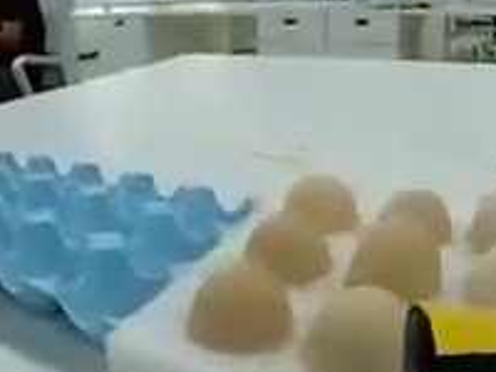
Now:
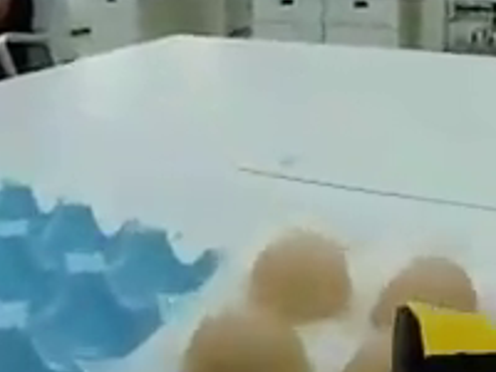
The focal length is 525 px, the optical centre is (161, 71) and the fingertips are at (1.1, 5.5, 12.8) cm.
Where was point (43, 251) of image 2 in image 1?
[120, 206]
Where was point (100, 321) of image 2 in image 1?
[176, 243]
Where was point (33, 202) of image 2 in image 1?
[100, 176]
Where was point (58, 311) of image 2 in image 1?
[143, 240]
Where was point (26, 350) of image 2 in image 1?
[124, 264]
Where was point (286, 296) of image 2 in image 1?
[309, 220]
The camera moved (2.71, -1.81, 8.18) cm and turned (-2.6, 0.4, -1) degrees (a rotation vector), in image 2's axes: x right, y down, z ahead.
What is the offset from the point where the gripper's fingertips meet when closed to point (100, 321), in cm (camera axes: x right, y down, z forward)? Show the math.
In image 1: (176, 243)
Lens distortion: too large to triangulate
Depth by eye ≈ 18.2 cm
Right of the camera ≈ -2.3 cm
Down from the camera ≈ 9.5 cm
From the fingertips = (right, down, depth) − fingertips = (-2.3, 9.5, 18.2) − (1.1, 5.5, 12.8) = (-3.4, 4.0, 5.4) cm
Would closing now pinch that exact spot? no
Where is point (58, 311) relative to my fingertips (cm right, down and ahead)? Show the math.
In image 1: (143, 240)
Lens distortion: too large to triangulate
Depth by eye ≈ 18.5 cm
Right of the camera ≈ -4.0 cm
Down from the camera ≈ 9.3 cm
From the fingertips = (right, down, depth) − fingertips = (-4.0, 9.3, 18.5) − (1.1, 5.5, 12.8) = (-5.1, 3.8, 5.7) cm
Would closing now pinch that exact spot? no
